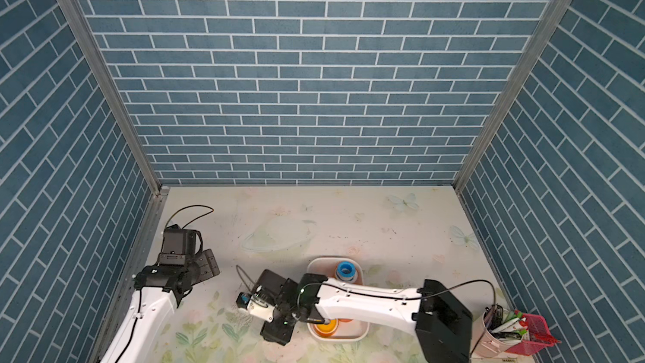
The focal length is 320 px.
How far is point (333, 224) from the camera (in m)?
1.129
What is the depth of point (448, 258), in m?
1.047
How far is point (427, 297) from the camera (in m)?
0.524
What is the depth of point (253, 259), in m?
1.044
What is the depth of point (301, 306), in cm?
57.9
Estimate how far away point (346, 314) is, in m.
0.560
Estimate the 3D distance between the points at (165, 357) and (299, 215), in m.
0.602
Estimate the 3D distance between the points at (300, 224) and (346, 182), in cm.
28.9
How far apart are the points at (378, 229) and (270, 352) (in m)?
0.544
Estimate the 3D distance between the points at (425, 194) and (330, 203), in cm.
37.8
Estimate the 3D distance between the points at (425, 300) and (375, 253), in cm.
52.9
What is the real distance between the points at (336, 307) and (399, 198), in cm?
76.6
